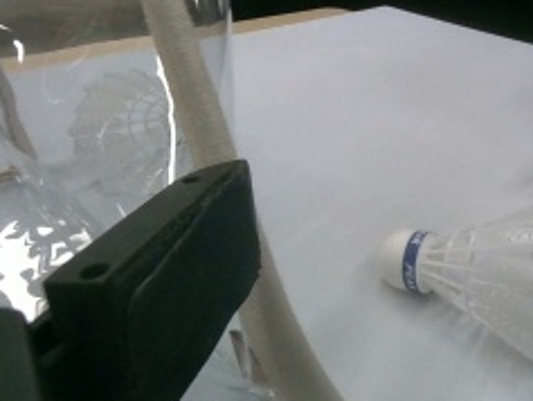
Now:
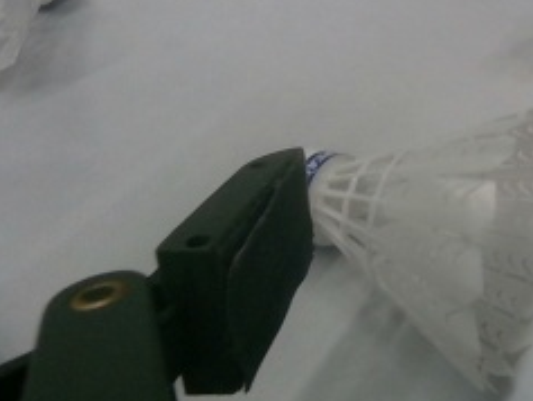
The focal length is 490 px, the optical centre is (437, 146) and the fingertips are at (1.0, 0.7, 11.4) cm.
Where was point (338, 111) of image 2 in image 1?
[410, 215]
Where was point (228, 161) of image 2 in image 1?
[341, 243]
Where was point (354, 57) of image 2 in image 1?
[415, 180]
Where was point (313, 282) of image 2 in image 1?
[413, 319]
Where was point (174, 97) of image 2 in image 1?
[294, 203]
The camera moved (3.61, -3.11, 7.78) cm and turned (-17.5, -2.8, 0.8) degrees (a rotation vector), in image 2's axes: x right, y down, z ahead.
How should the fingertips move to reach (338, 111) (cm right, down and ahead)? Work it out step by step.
Same point in image 1: (410, 215)
Lens distortion: small
Corrected for the turn = (410, 215) rotated by (17.5, 2.8, -0.8) degrees = (434, 64)
Parallax in x = 434 − 338 = 96 px
Pixels from centre = 434 − 437 = -3 px
Depth = (focal length × move right − pixels from centre × move ahead) ÷ parallax = (490 × 3.61 − (-3) × 7.78) ÷ 96 = (1768.9 − (-23.34)) ÷ 96 = 1792.24 ÷ 96 = 18.7 cm
Right of the camera = (x − centre x) × depth ÷ focal length = (338 − 437) × 18.7 ÷ 490 = -3.8 cm
Down from the camera = (y − centre y) × depth ÷ focal length = (111 − 146) × 18.7 ÷ 490 = -1.3 cm
Offset = (right, down, depth) − fingertips = (-3.8, -1.3, 18.7) − (1.0, 0.7, 11.4) = (-4.8, -2.0, 7.3) cm
Would closing now pinch that exact spot? no
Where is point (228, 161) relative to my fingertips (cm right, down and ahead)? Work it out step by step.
Same point in image 1: (341, 243)
Lens distortion: small
Corrected for the turn = (341, 243) rotated by (17.5, 2.8, -0.8) degrees = (367, 93)
Parallax in x = 367 − 228 = 139 px
Pixels from centre = 367 − 437 = -70 px
Depth = (focal length × move right − pixels from centre × move ahead) ÷ parallax = (490 × 3.61 − (-70) × 7.78) ÷ 139 = (1768.9 − (-544.6)) ÷ 139 = 2313.5 ÷ 139 = 16.6 cm
Right of the camera = (x − centre x) × depth ÷ focal length = (228 − 437) × 16.6 ÷ 490 = -7.1 cm
Down from the camera = (y − centre y) × depth ÷ focal length = (161 − 146) × 16.6 ÷ 490 = 0.5 cm
Offset = (right, down, depth) − fingertips = (-7.1, 0.5, 16.6) − (1.0, 0.7, 11.4) = (-8.1, -0.2, 5.2) cm
Would closing now pinch that exact spot? no
